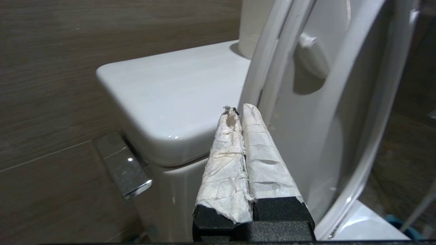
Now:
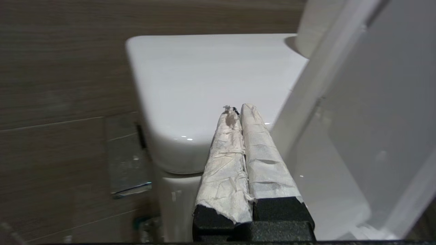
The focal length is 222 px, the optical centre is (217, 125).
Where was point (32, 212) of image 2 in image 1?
out of view
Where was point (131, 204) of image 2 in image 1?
[120, 223]
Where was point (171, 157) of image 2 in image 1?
[172, 148]
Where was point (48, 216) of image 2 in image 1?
out of view
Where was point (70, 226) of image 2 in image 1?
out of view
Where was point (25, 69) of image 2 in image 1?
out of view
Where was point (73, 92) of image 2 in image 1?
[46, 122]
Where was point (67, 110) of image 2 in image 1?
[42, 141]
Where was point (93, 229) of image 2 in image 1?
out of view
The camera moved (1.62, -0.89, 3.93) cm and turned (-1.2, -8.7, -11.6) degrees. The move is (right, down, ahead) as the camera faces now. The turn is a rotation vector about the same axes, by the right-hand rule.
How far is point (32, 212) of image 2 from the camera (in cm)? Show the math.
Match in image 1: out of view, so can't triangulate
Depth: about 45.0 cm
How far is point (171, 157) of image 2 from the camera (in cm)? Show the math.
Match in image 1: (172, 148)
Lens distortion: small
Corrected for the turn = (172, 148) rotated by (1.2, 8.7, 11.6) degrees = (203, 137)
Parallax in x = 203 - 171 = 32 px
Pixels from centre = 203 - 217 = -14 px
Depth = (focal length * move right - pixels from centre * move ahead) / parallax = (222 * 1.62 - (-14) * 3.93) / 32 = (359.64 - (-55.02)) / 32 = 414.66 / 32 = 13.0 cm
